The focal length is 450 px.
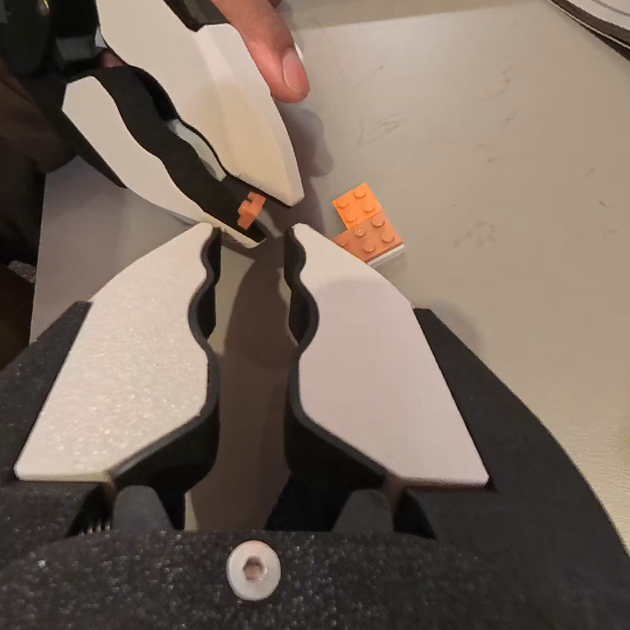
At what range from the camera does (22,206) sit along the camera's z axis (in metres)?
0.283

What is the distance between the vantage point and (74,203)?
25.4 centimetres

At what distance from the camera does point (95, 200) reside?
9.79 inches

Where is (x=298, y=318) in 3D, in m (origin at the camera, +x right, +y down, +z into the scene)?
(-0.005, 0.000, 0.107)

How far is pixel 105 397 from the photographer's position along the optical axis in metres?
0.072

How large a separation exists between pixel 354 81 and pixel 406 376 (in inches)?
7.12

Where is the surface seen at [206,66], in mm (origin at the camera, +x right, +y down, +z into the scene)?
(-30, -69, 113)

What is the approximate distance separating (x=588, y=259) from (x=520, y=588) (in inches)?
5.18

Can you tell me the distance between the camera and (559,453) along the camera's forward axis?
3.01 inches

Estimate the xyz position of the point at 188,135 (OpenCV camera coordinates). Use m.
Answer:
(-0.050, -0.070, 0.161)

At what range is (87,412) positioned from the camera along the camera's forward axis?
70mm

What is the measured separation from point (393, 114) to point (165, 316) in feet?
0.524

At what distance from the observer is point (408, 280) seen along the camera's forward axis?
0.179 m

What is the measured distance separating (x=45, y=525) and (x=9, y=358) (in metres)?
0.236

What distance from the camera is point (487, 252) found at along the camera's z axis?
0.172 m

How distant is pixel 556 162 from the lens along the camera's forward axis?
0.174m
